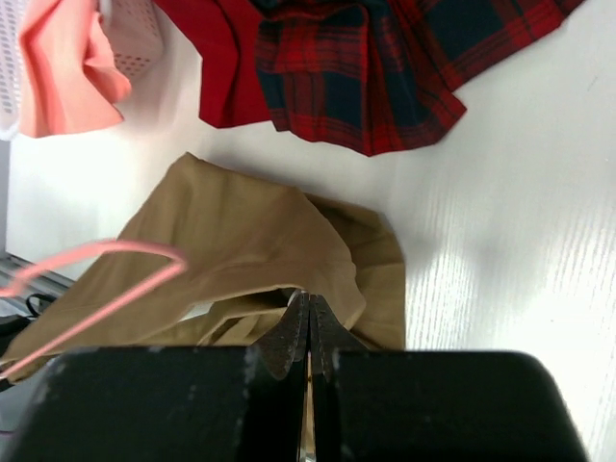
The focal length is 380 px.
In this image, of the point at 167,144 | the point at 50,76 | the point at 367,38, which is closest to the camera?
the point at 367,38

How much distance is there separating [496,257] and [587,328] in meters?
0.080

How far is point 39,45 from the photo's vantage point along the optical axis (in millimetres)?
368

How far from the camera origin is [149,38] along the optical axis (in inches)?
17.30

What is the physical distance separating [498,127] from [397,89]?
86 millimetres

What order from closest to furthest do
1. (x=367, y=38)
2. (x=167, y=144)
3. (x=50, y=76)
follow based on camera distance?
(x=367, y=38) → (x=50, y=76) → (x=167, y=144)

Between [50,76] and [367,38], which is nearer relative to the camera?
[367,38]

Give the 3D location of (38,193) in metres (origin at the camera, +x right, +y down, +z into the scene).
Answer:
(-0.472, -0.067, 0.640)

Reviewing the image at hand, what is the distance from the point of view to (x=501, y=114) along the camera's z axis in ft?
0.958

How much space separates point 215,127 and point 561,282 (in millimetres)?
357

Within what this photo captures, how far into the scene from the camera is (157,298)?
0.389 meters

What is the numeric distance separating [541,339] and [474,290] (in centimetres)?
5.9

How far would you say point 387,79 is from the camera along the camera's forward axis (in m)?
0.287

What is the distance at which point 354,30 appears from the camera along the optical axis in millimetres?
274

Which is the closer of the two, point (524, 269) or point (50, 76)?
point (524, 269)

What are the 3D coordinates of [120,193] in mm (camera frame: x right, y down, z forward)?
(-270, -55, 527)

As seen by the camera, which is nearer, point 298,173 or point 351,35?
point 351,35

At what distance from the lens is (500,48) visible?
10.88 inches

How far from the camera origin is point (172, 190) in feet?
1.453

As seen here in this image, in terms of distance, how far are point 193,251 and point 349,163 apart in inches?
7.58

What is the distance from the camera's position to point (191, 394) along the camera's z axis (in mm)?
40

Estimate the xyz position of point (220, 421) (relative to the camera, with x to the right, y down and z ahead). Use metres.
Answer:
(-0.009, 0.020, 0.039)

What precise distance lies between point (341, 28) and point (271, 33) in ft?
0.244
